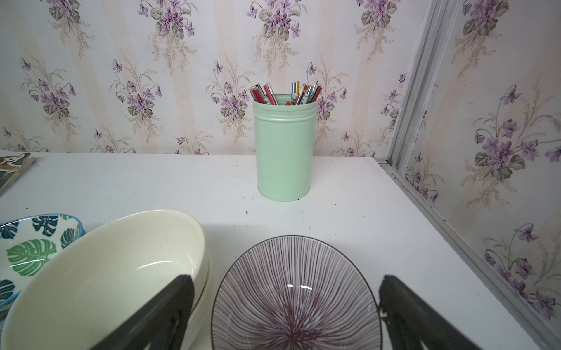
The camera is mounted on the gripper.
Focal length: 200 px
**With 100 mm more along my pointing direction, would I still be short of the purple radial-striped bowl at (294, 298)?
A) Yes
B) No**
B

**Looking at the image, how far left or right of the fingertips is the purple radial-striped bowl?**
11 mm to the right.

